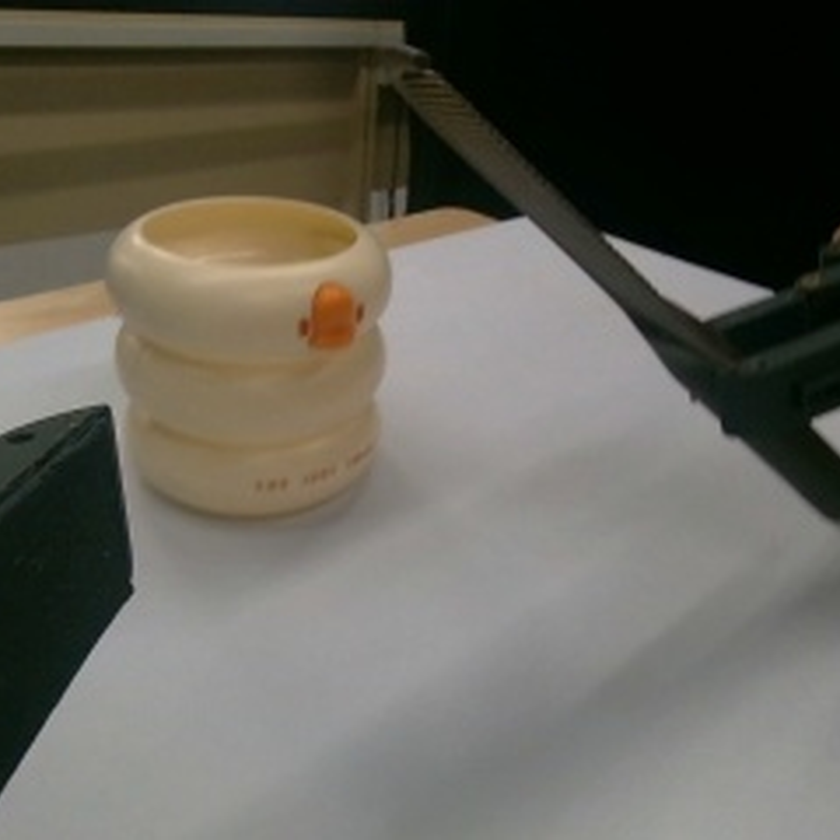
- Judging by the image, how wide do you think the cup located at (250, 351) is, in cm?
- 9.6 cm
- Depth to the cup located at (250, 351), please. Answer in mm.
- 250 mm
